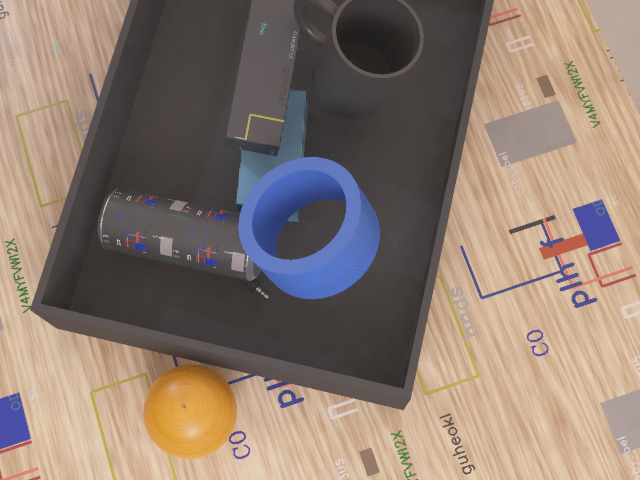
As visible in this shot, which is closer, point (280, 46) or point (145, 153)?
point (280, 46)

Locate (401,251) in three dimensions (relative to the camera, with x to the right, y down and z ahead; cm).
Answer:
(7.0, 1.0, 83.0)

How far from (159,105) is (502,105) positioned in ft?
1.014

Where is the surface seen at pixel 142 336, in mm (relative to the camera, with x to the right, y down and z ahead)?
(-136, 74, 739)

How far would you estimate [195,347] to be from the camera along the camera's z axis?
0.736 meters

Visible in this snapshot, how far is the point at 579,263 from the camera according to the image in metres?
0.829

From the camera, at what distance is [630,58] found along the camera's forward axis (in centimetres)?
180.1

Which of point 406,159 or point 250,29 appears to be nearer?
point 250,29

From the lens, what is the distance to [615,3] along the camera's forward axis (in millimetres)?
1833

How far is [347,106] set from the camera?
0.784 metres

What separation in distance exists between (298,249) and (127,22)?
24.0cm

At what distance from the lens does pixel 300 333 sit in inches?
31.93

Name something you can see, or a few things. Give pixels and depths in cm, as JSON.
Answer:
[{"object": "can", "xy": [174, 233], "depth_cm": 77.6}]

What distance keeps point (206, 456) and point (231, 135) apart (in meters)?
0.261

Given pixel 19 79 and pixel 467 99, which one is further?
pixel 19 79

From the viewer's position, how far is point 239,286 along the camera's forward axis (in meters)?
0.823

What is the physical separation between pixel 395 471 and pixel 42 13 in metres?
0.525

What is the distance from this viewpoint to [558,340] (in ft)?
2.658
